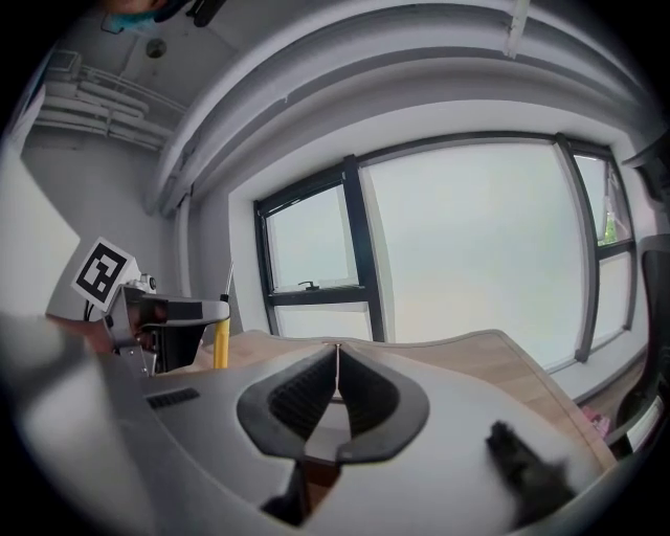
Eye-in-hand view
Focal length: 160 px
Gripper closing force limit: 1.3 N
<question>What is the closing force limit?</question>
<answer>1.3 N</answer>
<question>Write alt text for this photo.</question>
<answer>Fisheye view past black gripper jaws toward a table and large frosted windows in a grey room with pipes overhead.</answer>
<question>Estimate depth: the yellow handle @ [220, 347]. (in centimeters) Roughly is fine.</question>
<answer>roughly 16 cm</answer>
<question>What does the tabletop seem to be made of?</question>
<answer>The tabletop seems to be made of light brown wood or a wood-look laminate.</answer>
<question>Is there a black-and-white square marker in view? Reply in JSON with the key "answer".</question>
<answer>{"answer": "yes"}</answer>
